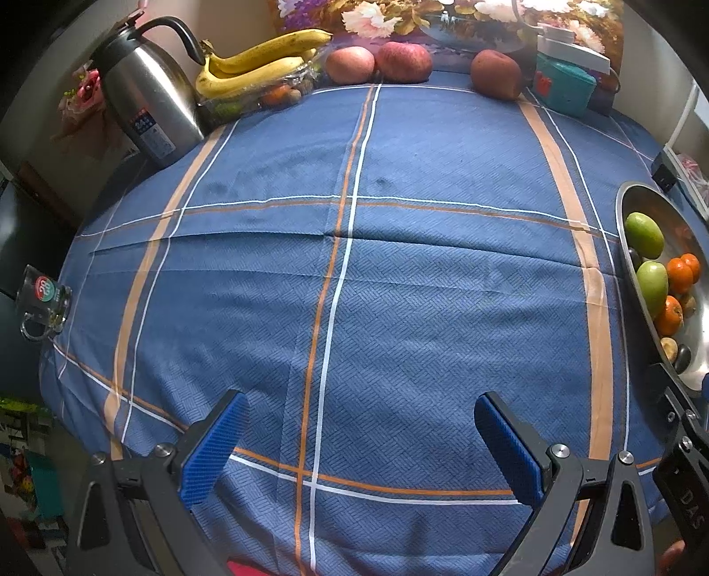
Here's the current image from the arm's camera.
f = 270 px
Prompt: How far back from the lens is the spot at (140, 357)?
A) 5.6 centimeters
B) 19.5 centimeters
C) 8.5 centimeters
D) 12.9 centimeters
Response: B

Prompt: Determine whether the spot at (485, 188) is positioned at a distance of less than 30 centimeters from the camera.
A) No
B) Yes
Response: B

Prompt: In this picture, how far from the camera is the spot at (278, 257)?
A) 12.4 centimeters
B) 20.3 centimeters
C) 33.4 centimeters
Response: B

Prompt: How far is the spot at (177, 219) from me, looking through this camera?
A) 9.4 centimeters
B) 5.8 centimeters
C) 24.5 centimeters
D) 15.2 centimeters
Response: C

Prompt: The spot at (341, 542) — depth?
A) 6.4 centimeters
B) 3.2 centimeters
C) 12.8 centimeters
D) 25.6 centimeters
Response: C

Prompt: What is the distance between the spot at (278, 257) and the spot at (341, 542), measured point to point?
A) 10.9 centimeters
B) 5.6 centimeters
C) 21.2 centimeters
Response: C

